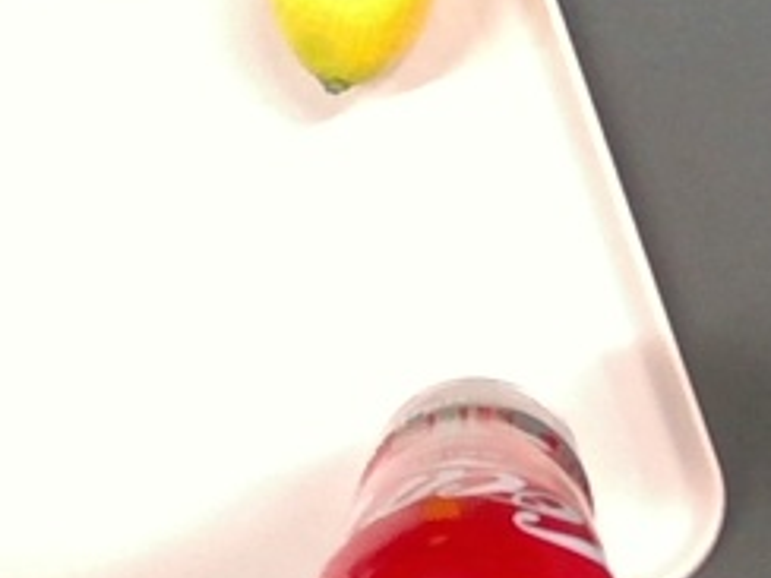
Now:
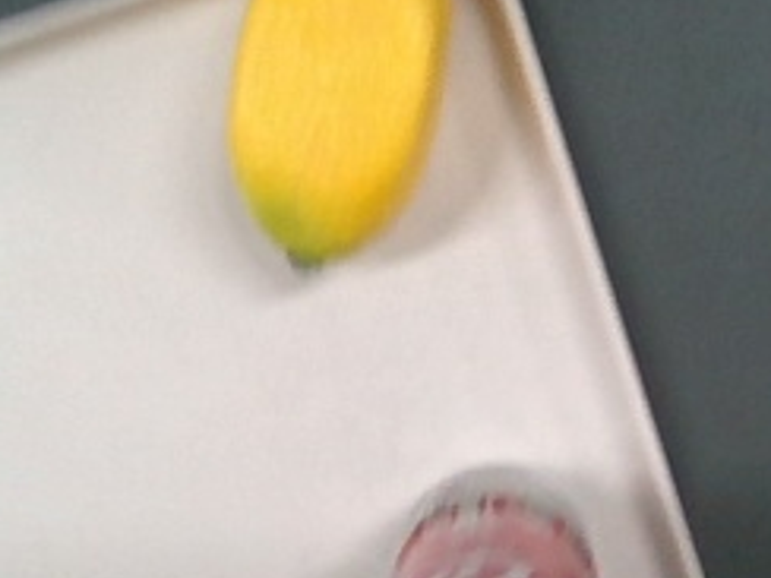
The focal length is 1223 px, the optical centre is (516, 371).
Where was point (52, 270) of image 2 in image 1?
[113, 109]
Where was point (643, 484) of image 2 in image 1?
[627, 283]
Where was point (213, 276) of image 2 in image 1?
[252, 111]
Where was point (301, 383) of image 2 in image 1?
[331, 202]
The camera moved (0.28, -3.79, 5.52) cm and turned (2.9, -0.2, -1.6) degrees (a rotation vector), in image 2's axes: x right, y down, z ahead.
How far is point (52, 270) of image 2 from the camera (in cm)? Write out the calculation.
Match in image 1: (113, 109)
Lens distortion: small
With the camera's turn undone = (113, 109) rotated by (-2.9, 0.2, 1.6) degrees = (128, 162)
Parallax in y = 162 - 270 = -108 px
Pixels from centre = 162 - 371 = -209 px
Depth = (focal length * move down - pixels from centre * move ahead) / parallax = (1223 * (-3.79) - (-209) * 5.52) / (-108) = (-4635.17 - (-1153.68)) / (-108) = -3481.49 / (-108) = 32.2 cm
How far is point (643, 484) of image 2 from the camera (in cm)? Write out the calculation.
Match in image 1: (627, 283)
Lens distortion: small
With the camera's turn undone = (627, 283) rotated by (-2.9, 0.2, 1.6) degrees = (633, 348)
Parallax in y = 348 - 484 = -136 px
Pixels from centre = 348 - 371 = -23 px
Depth = (focal length * move down - pixels from centre * move ahead) / parallax = (1223 * (-3.79) - (-23) * 5.52) / (-136) = (-4635.17 - (-126.96)) / (-136) = -4508.21 / (-136) = 33.1 cm
